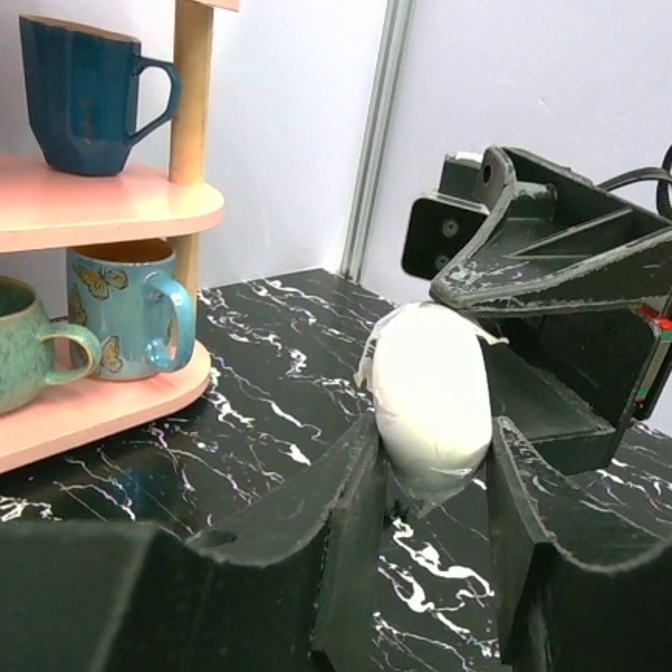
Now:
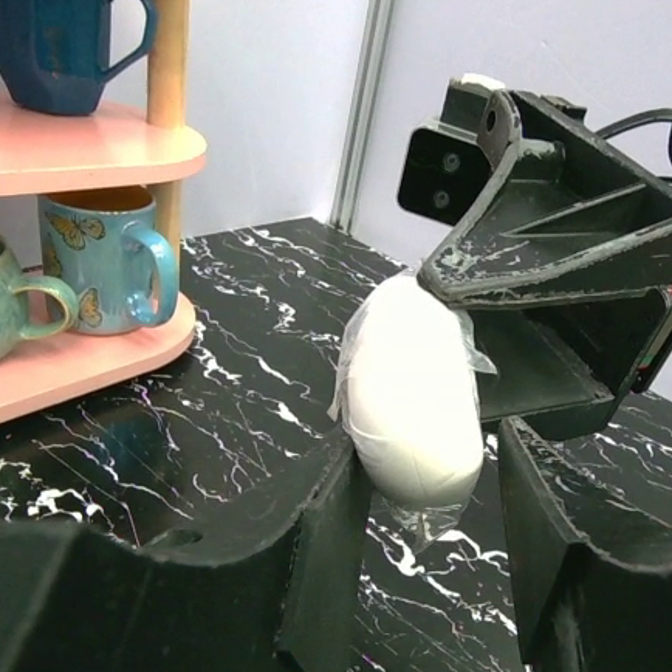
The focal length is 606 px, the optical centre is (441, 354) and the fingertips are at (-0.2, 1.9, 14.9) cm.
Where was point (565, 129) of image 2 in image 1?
[555, 172]
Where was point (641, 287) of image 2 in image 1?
[637, 297]
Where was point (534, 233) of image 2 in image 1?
[534, 254]
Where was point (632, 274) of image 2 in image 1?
[627, 284]
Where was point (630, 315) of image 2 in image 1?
[623, 349]
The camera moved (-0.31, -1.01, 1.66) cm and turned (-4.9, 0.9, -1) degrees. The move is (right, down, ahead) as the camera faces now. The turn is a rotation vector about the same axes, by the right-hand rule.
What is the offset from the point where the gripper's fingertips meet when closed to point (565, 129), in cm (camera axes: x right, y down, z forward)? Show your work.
Match in image 1: (555, 172)
Lens distortion: small, but the point shifts too little to triangulate reliably
Depth by eye ≈ 19.6 cm
Right of the camera = (x - centre x) · depth / focal length = (565 - 441) · 19.6 / 606 = 4.0 cm
Down from the camera = (y - centre y) · depth / focal length = (129 - 354) · 19.6 / 606 = -7.3 cm
Offset = (right, down, depth) - fingertips = (4.0, -7.3, 19.6) - (-0.2, 1.9, 14.9) = (4.2, -9.2, 4.7) cm
If I closed now, would that point be between the fingertips? no
